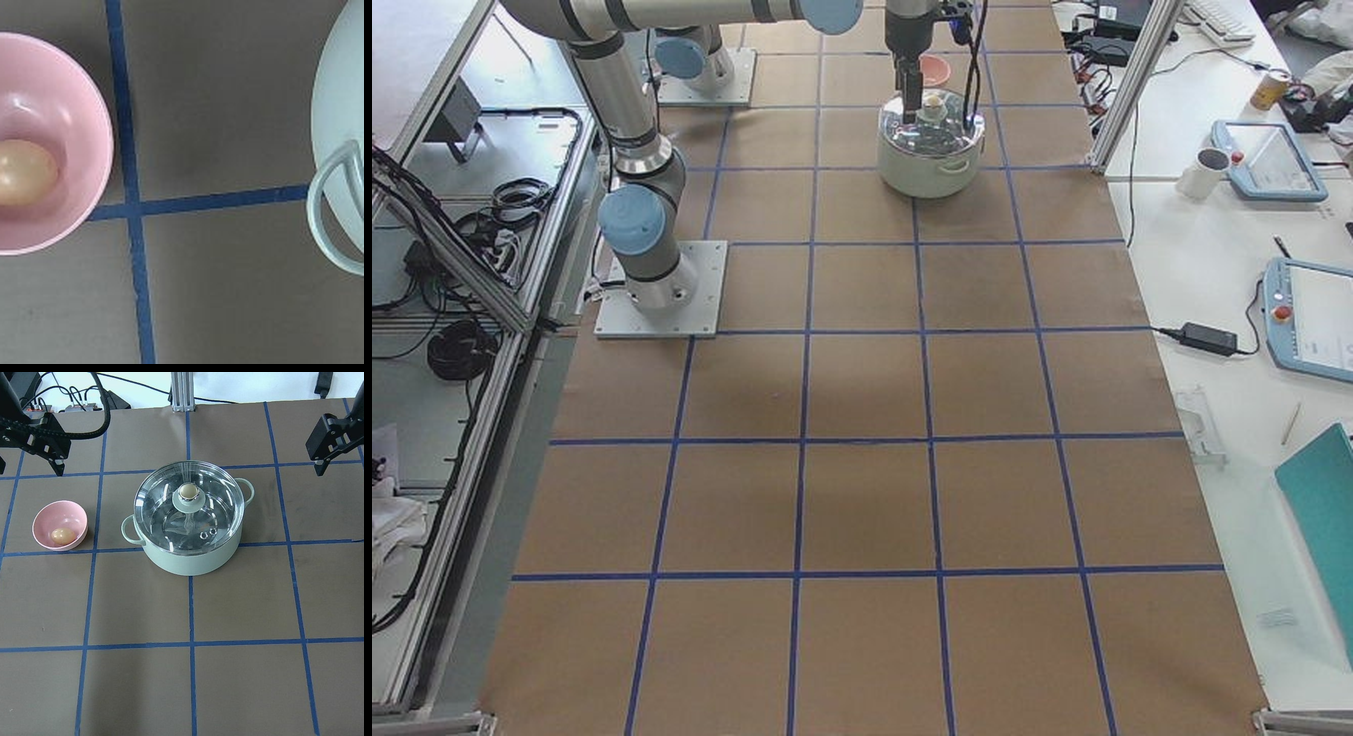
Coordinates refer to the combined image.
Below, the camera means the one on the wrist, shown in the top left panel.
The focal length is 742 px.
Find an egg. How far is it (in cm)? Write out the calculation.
Pixel: (13, 172)
Edges: (12, 140), (12, 207)
Span in the image = 207 - 140 = 67 px
Physical span ~ 4.4 cm
Distance from the camera = focal length * physical span / span in the image = 742 * 4.4 / 67 = 48.7 cm
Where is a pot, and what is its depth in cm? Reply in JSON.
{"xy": [345, 132], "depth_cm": 40.1}
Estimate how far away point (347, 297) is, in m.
0.51
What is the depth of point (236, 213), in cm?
50.9
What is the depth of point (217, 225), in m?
0.51
